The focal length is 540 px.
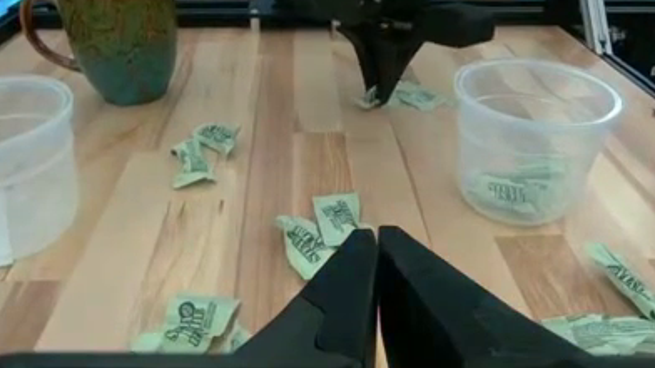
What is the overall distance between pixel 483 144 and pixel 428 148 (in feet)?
0.364

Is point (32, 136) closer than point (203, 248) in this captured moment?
Yes

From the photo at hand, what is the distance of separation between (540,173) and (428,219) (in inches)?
3.22

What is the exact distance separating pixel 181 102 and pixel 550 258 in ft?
1.205

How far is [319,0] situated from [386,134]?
0.429 ft

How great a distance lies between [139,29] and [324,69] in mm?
209

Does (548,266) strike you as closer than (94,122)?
Yes

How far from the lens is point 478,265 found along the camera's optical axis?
1.130 feet

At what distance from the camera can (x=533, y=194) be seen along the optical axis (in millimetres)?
362

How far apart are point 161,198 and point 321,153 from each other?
0.445 ft

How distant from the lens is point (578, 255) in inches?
13.93

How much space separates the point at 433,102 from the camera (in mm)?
541

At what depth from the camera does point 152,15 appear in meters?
0.490

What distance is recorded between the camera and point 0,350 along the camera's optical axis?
28.6 centimetres

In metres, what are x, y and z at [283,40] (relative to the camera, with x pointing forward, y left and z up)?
(0.689, 0.057, 0.184)

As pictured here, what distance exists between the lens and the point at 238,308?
313 mm

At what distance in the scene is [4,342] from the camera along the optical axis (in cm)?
29.0

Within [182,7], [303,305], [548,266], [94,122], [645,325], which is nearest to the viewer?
[303,305]

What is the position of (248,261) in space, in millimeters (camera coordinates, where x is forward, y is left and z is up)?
(344, 50, -49)

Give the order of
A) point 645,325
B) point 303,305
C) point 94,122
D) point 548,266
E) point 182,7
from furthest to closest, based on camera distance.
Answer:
1. point 182,7
2. point 94,122
3. point 548,266
4. point 645,325
5. point 303,305

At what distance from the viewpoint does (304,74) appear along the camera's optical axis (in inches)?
23.66

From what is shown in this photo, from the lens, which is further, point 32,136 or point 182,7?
point 182,7

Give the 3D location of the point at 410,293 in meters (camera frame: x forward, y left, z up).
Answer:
(0.079, -0.012, -0.016)
